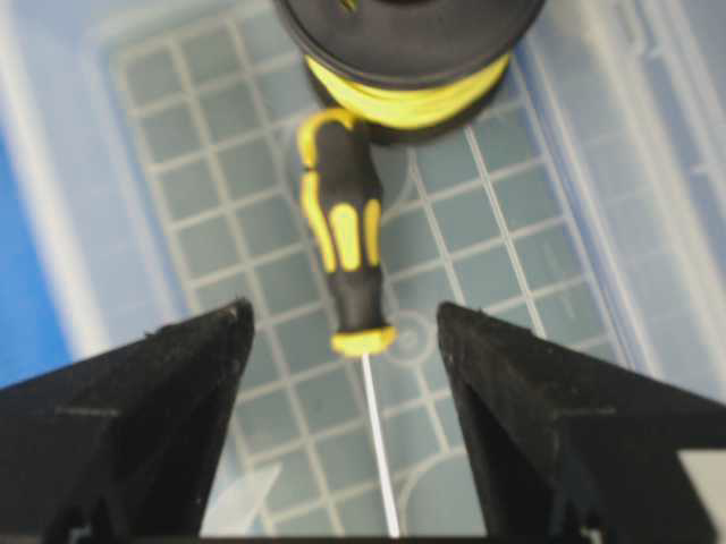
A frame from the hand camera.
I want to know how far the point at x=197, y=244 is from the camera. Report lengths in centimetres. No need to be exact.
31 centimetres

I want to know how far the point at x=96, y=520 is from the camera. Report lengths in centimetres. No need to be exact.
8 centimetres

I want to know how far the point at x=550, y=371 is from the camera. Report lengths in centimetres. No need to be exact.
10 centimetres

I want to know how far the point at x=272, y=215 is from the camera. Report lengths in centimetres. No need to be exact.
30 centimetres

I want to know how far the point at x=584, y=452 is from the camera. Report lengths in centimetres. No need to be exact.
8 centimetres

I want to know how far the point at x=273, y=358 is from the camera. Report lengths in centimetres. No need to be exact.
31 centimetres

